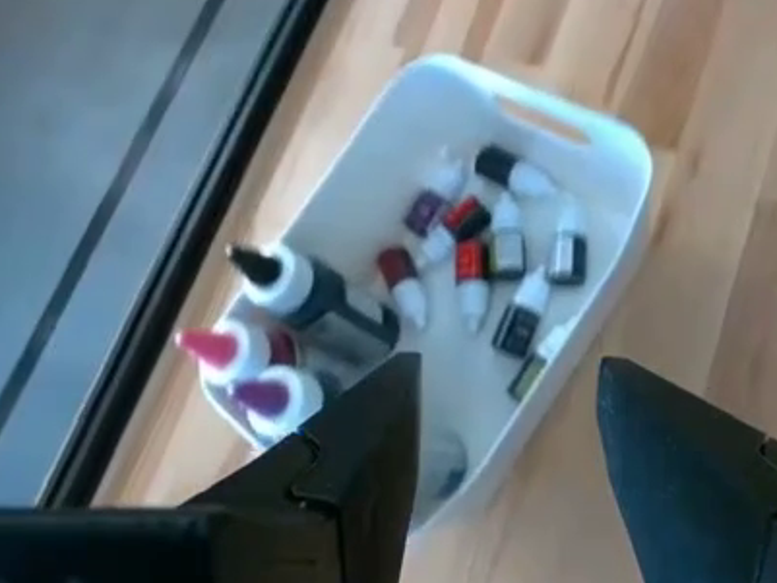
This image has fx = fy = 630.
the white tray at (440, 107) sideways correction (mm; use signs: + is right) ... -23
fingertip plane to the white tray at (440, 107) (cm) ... 23.8
